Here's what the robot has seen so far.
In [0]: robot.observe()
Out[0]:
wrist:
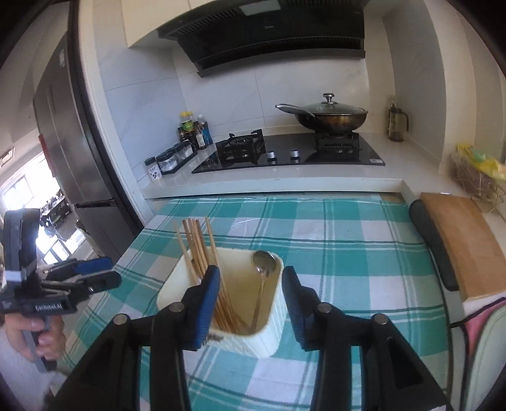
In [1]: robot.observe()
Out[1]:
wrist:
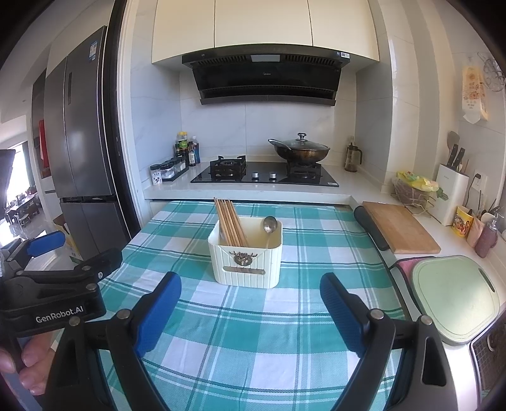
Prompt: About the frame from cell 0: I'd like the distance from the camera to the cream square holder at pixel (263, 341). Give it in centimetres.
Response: 19.5 centimetres

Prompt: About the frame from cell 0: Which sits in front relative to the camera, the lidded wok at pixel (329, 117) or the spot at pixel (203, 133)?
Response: The lidded wok at pixel (329, 117)

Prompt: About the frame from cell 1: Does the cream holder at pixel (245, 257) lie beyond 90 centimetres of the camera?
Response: No

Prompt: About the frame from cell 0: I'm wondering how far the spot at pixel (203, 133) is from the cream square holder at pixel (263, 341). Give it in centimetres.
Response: 111.2 centimetres

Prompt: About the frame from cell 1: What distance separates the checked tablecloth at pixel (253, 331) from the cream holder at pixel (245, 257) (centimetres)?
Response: 15.7 centimetres

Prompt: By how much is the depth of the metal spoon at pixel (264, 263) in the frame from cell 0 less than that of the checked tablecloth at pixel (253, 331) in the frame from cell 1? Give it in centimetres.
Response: 7.6 centimetres

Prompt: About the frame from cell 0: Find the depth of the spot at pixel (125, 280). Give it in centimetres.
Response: 44.1 centimetres

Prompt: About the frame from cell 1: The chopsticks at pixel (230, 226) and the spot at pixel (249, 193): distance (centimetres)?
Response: 38.3 centimetres

